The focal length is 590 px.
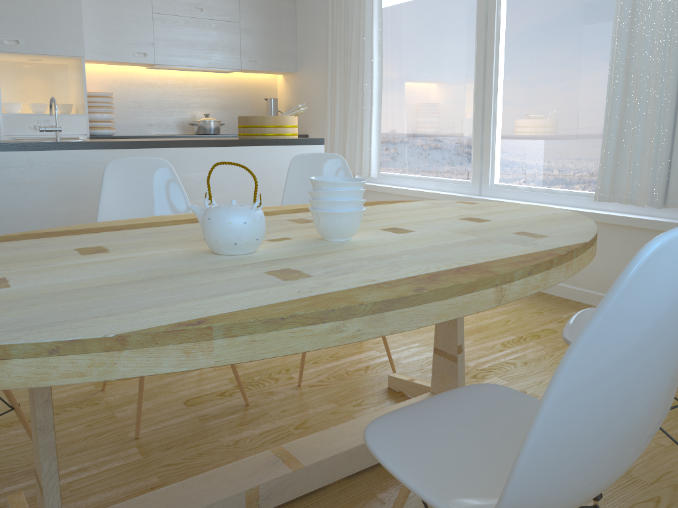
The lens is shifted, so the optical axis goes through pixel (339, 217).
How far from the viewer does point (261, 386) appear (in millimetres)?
2323

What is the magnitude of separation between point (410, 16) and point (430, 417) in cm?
393

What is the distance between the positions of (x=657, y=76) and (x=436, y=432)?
2.50 metres

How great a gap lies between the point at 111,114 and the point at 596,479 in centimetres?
486

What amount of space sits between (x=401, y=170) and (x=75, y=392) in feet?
10.2

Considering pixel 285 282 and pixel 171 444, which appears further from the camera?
pixel 171 444

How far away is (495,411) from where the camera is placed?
1.16 meters

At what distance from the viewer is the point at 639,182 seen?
2984mm

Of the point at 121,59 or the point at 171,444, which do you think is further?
the point at 121,59

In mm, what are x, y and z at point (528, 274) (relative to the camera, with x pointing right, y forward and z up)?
(401, 1240, -122)

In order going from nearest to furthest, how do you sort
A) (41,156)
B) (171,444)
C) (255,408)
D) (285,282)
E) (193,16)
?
(285,282)
(171,444)
(255,408)
(41,156)
(193,16)

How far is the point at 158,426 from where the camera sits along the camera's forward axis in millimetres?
2012

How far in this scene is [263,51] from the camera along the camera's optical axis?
5530 millimetres

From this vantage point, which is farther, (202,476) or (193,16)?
(193,16)

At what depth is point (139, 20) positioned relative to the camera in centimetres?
484

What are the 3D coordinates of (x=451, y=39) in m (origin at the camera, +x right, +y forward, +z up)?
(0.81, 4.21, 1.28)

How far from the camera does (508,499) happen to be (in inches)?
29.1

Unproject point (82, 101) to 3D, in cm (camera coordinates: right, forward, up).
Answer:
(-200, 457, 90)

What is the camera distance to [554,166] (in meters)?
3.62

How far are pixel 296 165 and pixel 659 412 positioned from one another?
6.62 feet

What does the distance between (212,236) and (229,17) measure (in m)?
4.44

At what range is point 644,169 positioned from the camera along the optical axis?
2.95 metres

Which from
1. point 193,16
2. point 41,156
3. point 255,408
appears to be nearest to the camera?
point 255,408
